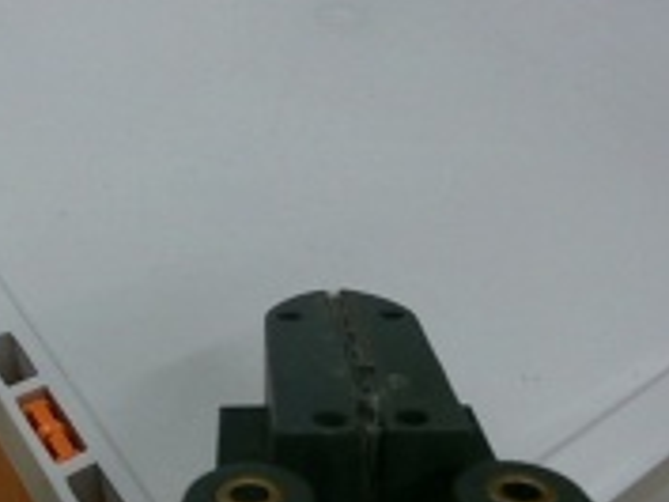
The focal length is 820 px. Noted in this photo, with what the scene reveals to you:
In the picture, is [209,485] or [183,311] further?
[183,311]

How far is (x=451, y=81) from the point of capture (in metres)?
0.191

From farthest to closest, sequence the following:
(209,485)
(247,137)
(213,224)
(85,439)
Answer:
(247,137) → (213,224) → (85,439) → (209,485)

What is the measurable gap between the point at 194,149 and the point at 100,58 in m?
0.040

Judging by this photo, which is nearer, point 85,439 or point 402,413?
point 402,413

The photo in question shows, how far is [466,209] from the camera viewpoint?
6.10 inches

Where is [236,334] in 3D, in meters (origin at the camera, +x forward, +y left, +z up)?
(0.106, 0.013, -0.011)

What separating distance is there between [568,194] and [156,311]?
0.089 meters

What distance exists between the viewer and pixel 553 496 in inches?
2.67

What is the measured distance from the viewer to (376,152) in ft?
0.541

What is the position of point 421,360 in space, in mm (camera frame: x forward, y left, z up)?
(86, -9, -12)

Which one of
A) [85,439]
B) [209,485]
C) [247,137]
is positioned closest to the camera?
[209,485]

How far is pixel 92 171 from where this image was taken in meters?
0.148

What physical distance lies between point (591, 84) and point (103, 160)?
0.113 metres

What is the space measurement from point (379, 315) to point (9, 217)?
0.235 feet

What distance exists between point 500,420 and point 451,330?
1.9cm

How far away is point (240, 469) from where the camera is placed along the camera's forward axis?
0.071 meters

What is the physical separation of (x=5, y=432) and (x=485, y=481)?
2.70 inches

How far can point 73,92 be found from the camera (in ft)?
0.550

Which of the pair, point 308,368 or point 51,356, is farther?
point 51,356

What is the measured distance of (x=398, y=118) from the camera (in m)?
0.175

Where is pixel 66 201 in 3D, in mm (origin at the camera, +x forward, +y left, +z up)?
(140, 47, 9)

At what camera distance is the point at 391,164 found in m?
0.163
